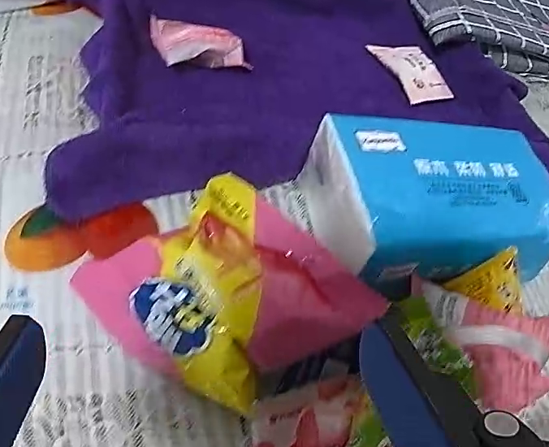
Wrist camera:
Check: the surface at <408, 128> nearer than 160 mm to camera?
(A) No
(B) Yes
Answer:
(A)
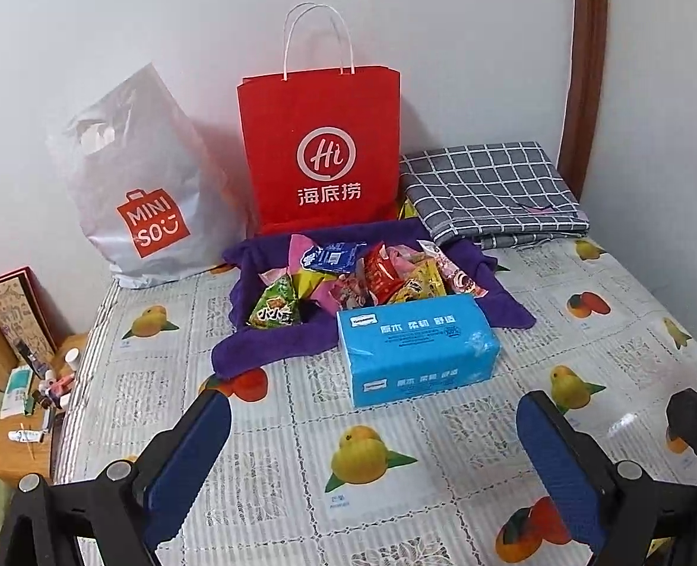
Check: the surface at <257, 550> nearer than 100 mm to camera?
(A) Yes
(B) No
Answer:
(B)
